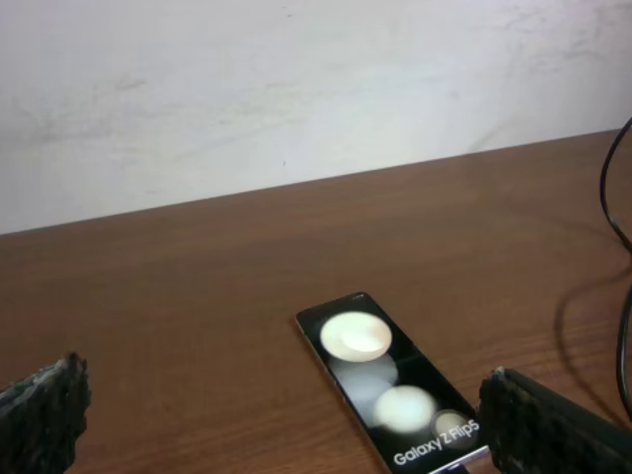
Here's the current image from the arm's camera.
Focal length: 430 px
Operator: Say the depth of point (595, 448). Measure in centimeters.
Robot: ~6.8 cm.
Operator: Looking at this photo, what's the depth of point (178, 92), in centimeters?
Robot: ~53.5 cm.
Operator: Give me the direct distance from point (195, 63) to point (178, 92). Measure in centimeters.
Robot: ~4.2 cm.
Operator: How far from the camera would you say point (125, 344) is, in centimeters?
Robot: ~35.9 cm.
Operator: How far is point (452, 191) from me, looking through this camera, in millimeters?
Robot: ~580 mm.
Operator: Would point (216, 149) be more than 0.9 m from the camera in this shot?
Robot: No.
